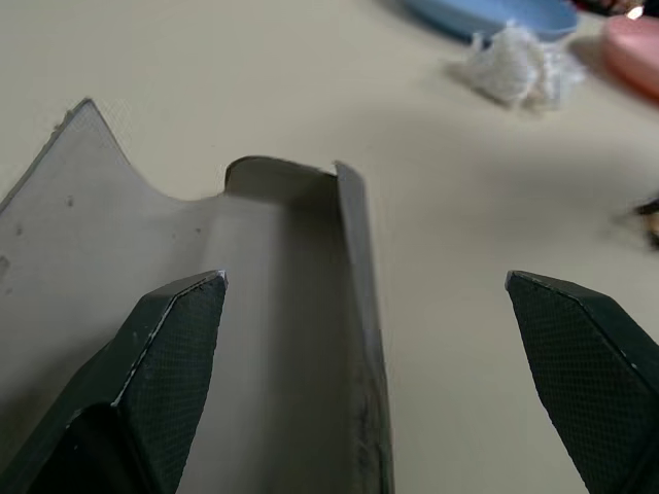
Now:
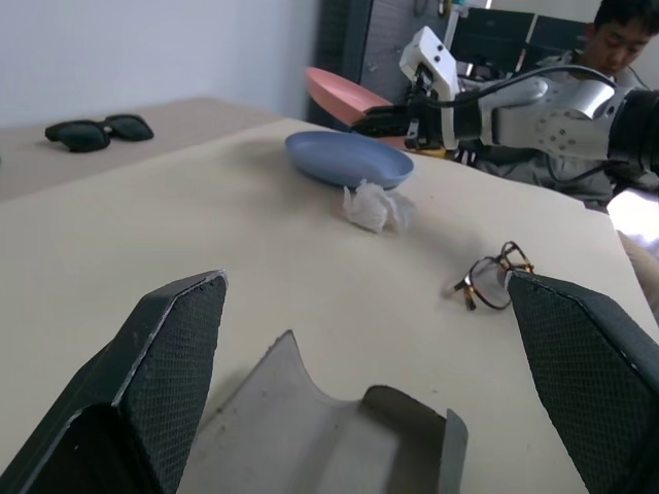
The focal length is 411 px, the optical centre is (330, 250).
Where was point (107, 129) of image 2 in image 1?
out of view
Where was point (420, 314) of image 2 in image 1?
[569, 242]
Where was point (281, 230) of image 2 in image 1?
[372, 84]
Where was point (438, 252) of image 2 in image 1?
[604, 150]
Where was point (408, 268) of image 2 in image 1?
[555, 166]
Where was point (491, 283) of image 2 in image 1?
out of view
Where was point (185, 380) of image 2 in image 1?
on the gripper
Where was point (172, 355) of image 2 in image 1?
on the gripper
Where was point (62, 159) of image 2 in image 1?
out of view
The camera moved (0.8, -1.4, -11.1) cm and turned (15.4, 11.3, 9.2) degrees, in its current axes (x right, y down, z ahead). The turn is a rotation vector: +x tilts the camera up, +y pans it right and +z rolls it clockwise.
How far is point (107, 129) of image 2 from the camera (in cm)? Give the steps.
Match in image 1: out of view, so can't triangulate
Estimated depth: about 55.6 cm
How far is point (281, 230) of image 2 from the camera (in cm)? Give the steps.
Match in image 1: (372, 84)
Lens distortion: small
With the camera's turn undone = (372, 84) rotated by (-15.4, -11.3, -9.2) degrees = (274, 204)
Parallax in y = 204 - 230 = -26 px
Pixels from centre = 204 - 250 = -46 px
Depth = (focal length * move down - pixels from centre * move ahead) / parallax = (411 * (-1.4) - (-46) * (-11.1)) / (-26) = (-575.4 - 510.6) / (-26) = -1086 / (-26) = 41.8 cm
